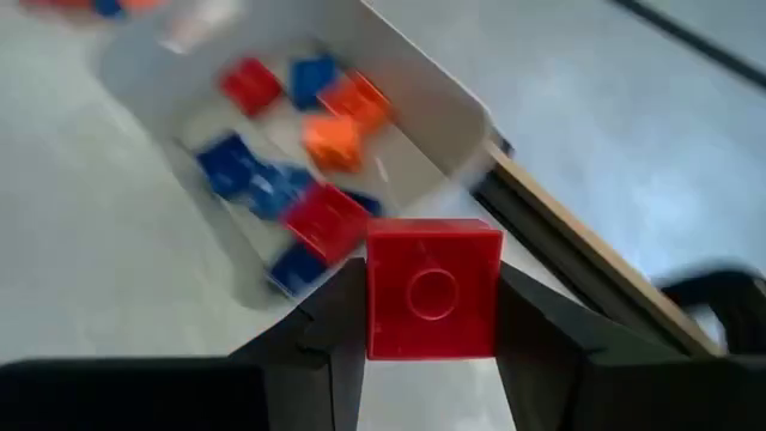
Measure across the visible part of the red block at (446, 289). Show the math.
Physical size ~ 3.0 cm
Edges: (366, 289), (496, 289)
Size in pixels = 496 - 366 = 130 px
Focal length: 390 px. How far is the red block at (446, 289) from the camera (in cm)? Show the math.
Depth = focal length * physical size / size in pixels = 390 * 3.0 / 130 = 9.0 cm
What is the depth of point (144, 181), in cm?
27.4
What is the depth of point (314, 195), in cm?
20.1
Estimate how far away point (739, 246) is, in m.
1.007
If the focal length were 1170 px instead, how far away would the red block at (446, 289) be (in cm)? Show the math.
Depth = focal length * physical size / size in pixels = 1170 * 3.0 / 130 = 27.0 cm
